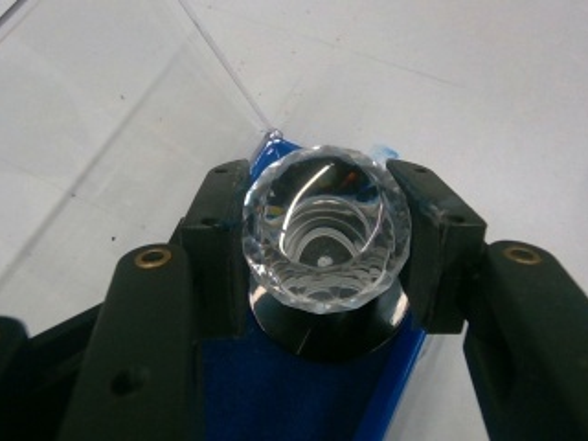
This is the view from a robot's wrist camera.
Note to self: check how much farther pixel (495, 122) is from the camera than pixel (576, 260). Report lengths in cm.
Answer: 2.4 centimetres farther.
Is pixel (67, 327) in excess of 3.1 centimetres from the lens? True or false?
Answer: True.
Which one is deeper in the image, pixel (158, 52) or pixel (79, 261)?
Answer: Looks like pixel (158, 52).
